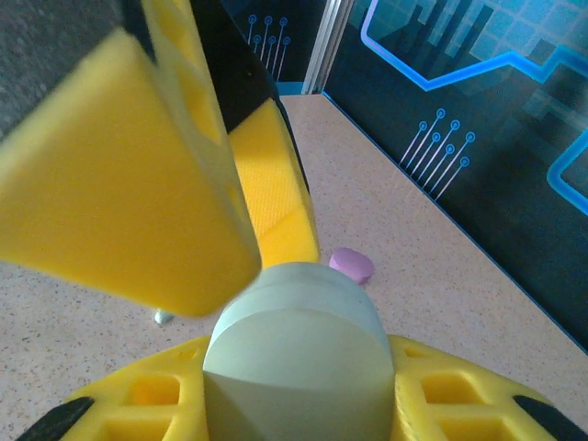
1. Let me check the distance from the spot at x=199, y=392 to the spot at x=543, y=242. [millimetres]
638 mm
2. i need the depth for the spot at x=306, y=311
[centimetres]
6.6 cm
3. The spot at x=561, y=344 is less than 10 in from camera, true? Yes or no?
no
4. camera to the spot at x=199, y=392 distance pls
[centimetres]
6.6 cm
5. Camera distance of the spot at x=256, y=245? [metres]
0.062 m
